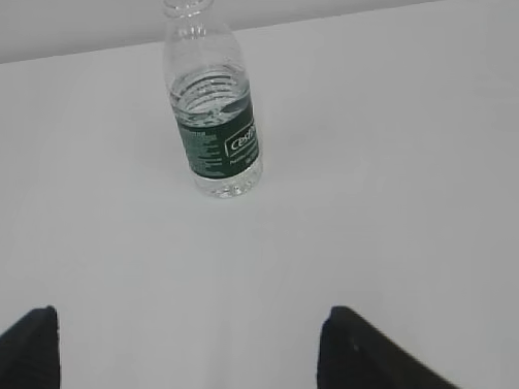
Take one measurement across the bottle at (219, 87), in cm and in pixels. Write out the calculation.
Physical span ≈ 5.6 cm
Endpoints: (171, 99), (248, 80)
Span in the image = √((248 − 171)² + (99 − 80)²) = 79 px
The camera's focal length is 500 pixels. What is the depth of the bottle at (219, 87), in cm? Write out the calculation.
Distance from the camera = focal length × physical span / span in the image = 500 × 5.6 / 79 = 35.4 cm
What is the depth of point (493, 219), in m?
0.354
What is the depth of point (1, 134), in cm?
54.1
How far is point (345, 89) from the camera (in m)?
0.479
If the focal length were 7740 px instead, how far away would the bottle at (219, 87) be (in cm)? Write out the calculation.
Distance from the camera = focal length × physical span / span in the image = 7740 × 5.6 / 79 = 548.7 cm
